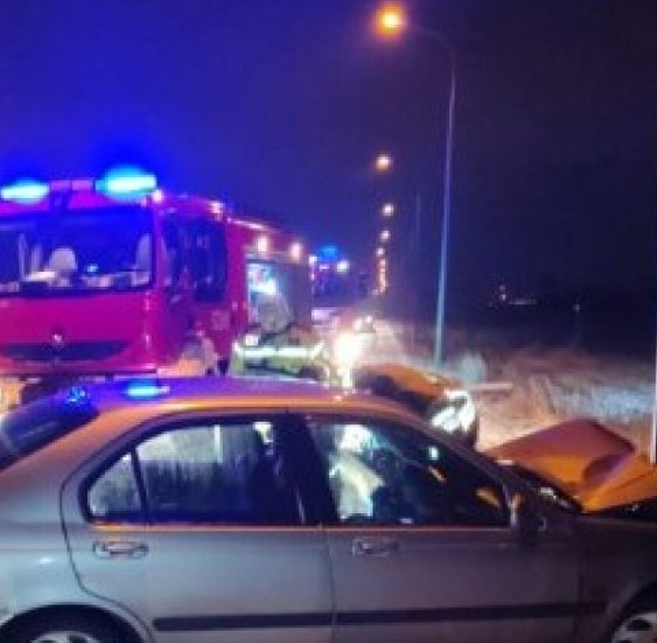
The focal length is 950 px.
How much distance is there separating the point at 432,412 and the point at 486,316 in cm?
5967

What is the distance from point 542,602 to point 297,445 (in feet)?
4.33

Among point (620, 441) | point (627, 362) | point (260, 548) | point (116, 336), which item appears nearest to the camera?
point (260, 548)

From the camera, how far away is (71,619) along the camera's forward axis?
12.9 ft

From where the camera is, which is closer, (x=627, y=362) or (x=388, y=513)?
(x=388, y=513)

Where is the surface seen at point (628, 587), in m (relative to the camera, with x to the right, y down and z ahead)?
(1.38, 1.23, 4.53)

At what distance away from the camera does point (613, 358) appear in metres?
34.3

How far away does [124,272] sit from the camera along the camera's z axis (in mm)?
9546

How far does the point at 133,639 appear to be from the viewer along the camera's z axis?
13.1 feet

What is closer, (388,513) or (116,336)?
(388,513)

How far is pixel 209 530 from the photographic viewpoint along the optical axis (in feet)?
13.2

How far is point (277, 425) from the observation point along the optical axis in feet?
14.0

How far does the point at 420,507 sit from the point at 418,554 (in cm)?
25

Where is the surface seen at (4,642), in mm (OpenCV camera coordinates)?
(-1359, 1350, 3906)

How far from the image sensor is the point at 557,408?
1686 centimetres

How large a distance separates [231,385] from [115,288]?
5.11 metres

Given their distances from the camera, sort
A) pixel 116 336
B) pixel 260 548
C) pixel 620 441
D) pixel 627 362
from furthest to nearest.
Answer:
pixel 627 362
pixel 116 336
pixel 620 441
pixel 260 548

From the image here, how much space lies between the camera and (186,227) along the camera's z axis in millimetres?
10267

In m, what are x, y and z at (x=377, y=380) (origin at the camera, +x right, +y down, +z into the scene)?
(0.57, 0.70, 11.39)

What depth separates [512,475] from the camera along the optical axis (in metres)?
4.45

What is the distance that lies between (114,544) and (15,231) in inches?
266

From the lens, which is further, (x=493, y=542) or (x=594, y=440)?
(x=594, y=440)

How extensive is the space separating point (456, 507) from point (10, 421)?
217 centimetres
